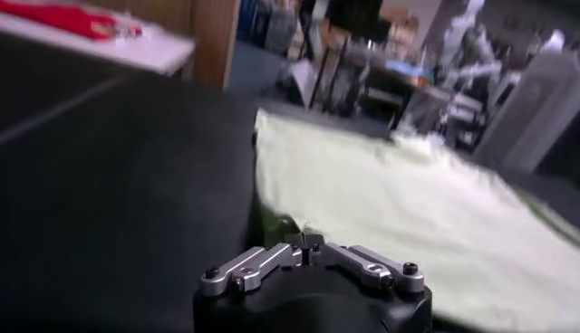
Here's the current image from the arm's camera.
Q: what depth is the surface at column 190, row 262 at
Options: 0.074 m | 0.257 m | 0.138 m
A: 0.257 m
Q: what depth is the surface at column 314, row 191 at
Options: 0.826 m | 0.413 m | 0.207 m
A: 0.413 m
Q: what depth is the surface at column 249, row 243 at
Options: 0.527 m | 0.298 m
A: 0.298 m
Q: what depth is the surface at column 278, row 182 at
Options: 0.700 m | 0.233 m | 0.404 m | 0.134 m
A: 0.404 m
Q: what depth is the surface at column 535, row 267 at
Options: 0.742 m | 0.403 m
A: 0.403 m
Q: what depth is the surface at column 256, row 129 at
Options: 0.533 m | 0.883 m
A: 0.533 m
